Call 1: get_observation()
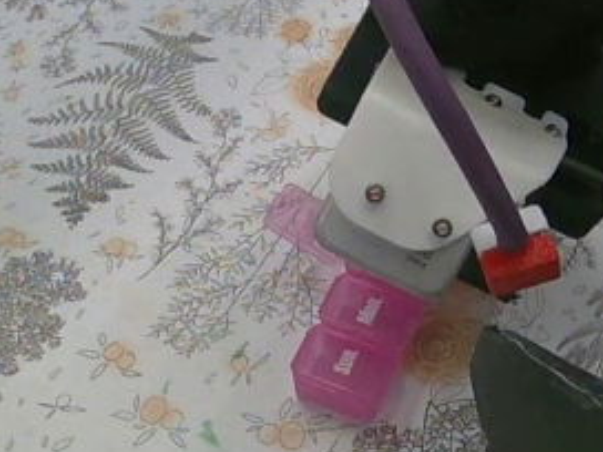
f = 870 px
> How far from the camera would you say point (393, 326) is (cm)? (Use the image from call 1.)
37 centimeters
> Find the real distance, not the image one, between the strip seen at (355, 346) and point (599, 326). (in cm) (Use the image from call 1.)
11 centimeters
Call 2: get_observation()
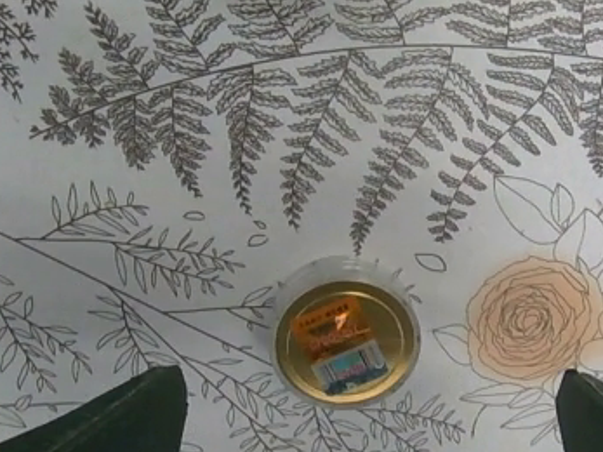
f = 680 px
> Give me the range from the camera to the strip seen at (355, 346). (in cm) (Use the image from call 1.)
36 centimeters
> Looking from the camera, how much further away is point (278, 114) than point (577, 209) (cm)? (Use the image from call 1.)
20 centimeters
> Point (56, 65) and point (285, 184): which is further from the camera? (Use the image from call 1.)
point (56, 65)
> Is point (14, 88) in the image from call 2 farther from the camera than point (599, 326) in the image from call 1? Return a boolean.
false
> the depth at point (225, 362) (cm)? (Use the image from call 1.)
38 centimeters
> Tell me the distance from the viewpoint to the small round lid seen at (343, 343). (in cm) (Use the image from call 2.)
17 centimeters
